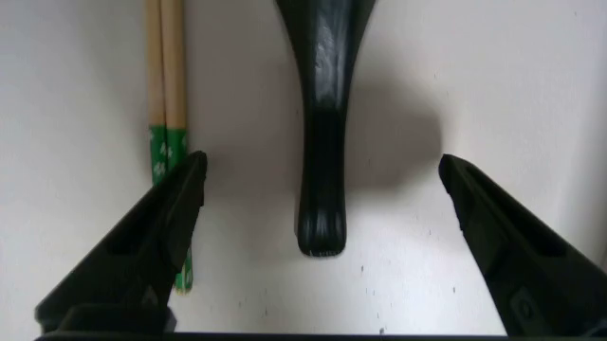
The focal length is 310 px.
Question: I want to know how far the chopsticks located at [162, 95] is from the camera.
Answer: 5.1 inches

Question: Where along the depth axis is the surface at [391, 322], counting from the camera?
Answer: 6.6 inches

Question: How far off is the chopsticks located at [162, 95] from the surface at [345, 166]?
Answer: 3.3 inches

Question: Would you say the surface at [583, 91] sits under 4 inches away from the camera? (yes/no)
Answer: no

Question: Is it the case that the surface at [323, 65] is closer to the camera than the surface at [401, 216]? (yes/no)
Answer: yes

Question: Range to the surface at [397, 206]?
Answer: 6.0 inches

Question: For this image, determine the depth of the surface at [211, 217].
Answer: 5.7 inches

